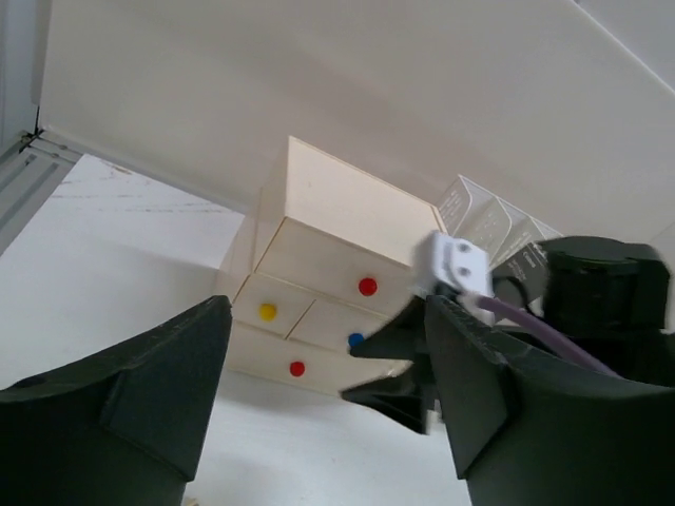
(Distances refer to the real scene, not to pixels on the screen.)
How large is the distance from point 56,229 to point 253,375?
1.027 ft

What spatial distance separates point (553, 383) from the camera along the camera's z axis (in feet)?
0.223

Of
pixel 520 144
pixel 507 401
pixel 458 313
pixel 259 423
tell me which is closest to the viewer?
pixel 507 401

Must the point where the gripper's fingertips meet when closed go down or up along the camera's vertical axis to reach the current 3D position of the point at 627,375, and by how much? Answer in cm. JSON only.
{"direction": "down", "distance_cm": 5.8}

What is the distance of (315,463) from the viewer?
1.575 feet

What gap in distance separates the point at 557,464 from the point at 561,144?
0.809 m

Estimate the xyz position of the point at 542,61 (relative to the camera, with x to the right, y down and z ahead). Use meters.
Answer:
(0.319, -0.311, 0.644)

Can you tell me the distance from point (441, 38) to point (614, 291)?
50.2 centimetres

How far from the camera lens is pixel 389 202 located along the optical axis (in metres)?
0.504

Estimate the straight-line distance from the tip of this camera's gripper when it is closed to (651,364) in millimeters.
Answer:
232

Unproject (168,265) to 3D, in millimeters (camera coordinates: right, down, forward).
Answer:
(-240, 9, 574)

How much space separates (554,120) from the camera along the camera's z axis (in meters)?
0.710

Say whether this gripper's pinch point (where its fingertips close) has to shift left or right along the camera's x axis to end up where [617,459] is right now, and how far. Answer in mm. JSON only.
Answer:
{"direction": "right", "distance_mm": 41}

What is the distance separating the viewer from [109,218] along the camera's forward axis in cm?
57.8

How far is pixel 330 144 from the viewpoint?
70.7 centimetres

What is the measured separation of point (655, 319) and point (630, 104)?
62.2 centimetres

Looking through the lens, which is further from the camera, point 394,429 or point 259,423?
point 394,429

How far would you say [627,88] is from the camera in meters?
0.683

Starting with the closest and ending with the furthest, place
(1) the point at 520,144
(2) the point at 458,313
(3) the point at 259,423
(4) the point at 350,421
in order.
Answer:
(2) the point at 458,313
(3) the point at 259,423
(4) the point at 350,421
(1) the point at 520,144

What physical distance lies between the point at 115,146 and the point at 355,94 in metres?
0.405

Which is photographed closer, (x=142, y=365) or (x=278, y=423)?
(x=142, y=365)

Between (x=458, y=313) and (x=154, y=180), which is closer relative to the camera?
(x=458, y=313)

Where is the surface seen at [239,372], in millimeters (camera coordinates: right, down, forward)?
(-125, 142, 513)

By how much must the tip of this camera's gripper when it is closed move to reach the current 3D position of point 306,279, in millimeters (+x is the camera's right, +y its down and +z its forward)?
(-29, 5, 269)

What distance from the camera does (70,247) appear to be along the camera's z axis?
512 mm

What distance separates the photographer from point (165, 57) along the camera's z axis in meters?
0.598

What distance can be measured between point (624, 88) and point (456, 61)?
0.988 feet
